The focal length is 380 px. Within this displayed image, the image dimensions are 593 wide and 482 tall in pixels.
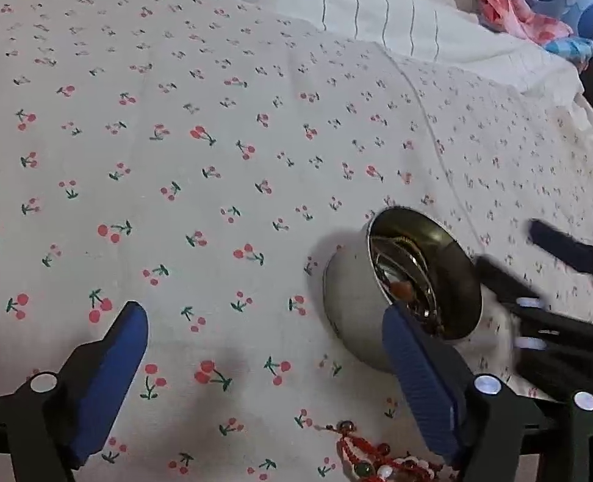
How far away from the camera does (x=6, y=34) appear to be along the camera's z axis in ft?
0.727

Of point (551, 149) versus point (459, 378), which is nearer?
point (459, 378)

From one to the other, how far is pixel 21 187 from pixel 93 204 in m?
0.046

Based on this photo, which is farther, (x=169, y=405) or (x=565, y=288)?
(x=565, y=288)

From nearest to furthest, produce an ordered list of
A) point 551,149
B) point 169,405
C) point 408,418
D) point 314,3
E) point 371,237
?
point 169,405, point 408,418, point 371,237, point 314,3, point 551,149

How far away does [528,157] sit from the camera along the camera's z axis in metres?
0.472

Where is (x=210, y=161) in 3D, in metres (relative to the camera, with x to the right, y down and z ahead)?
(-0.056, -0.051, 0.237)

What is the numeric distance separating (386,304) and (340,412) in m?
0.066

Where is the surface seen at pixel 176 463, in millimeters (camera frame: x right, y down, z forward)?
(-54, 108, 151)

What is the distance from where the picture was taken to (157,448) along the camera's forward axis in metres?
0.151

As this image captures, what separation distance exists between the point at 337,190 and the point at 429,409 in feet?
0.729

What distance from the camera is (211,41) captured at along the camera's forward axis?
31.8 centimetres

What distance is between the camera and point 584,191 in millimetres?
514

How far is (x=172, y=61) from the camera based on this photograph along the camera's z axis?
0.276m

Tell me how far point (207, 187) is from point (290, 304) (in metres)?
0.088

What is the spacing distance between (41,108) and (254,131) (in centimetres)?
15.7

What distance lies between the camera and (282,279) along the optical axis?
0.223m

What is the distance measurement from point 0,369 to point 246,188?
0.607 ft

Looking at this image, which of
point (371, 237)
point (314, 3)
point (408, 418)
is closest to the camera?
point (408, 418)

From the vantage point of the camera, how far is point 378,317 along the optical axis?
19.7 cm

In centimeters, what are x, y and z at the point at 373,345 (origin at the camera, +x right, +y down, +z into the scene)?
(4.5, 6.0, 20.8)

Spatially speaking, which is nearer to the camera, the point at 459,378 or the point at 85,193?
the point at 459,378

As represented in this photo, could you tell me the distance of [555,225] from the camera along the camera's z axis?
40.1cm
